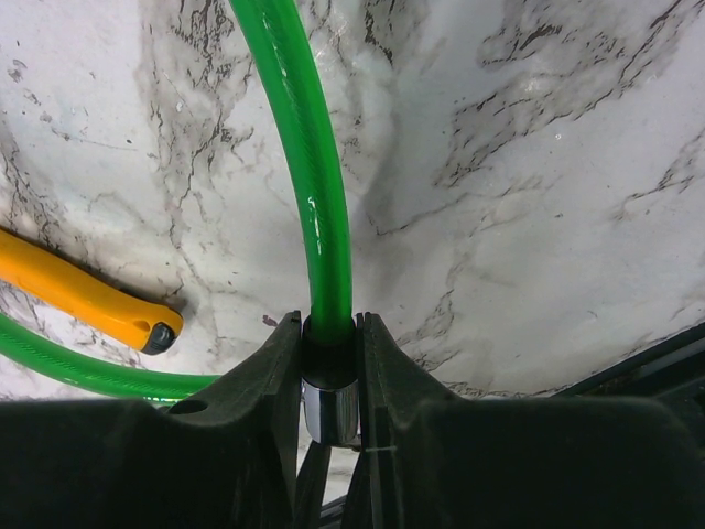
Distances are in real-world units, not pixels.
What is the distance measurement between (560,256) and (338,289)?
0.086 metres

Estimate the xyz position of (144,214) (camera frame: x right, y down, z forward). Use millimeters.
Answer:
(-94, -24, 191)

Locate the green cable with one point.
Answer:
(314, 165)

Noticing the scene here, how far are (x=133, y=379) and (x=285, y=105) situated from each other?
0.387 feet

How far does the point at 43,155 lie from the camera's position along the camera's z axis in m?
0.180

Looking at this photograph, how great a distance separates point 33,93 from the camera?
0.159m

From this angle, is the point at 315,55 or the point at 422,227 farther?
the point at 422,227

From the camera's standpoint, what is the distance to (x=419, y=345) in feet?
0.690

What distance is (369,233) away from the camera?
0.169 m

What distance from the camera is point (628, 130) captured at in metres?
0.120

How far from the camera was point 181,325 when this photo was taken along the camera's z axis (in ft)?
0.730

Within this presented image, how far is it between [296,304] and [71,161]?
0.114 metres

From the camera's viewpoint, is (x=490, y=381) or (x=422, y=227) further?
(x=490, y=381)

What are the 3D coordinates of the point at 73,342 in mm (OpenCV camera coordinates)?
(-197, 52, 298)

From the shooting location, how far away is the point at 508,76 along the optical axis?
118 mm

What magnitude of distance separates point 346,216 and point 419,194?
46 millimetres

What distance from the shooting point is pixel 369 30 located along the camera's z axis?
0.118 metres
